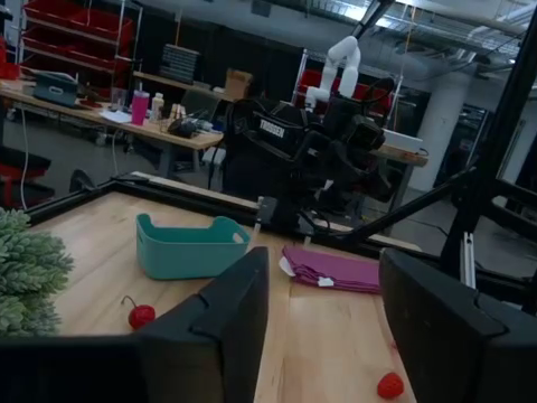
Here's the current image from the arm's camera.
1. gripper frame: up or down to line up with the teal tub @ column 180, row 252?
Down.
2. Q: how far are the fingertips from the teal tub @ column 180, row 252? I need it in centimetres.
38 cm.
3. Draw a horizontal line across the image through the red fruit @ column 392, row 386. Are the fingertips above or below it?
Above.
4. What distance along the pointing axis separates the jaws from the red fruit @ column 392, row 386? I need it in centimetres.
19 cm.
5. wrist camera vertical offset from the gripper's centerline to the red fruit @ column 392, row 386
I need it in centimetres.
Down 25 cm.
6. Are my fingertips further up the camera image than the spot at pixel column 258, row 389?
Yes.
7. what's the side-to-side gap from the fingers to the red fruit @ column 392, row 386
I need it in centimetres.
Right 9 cm.
